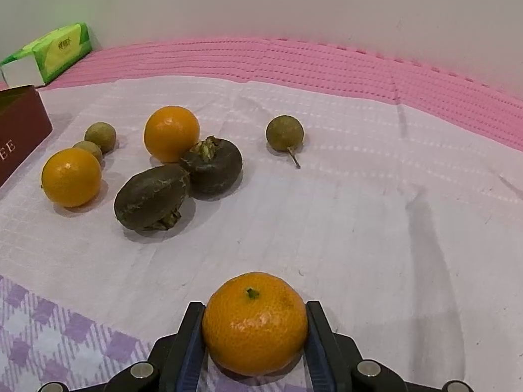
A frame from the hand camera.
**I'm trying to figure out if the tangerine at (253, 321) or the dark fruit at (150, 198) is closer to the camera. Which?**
The tangerine.

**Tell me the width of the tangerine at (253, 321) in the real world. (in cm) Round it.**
4 centimeters.

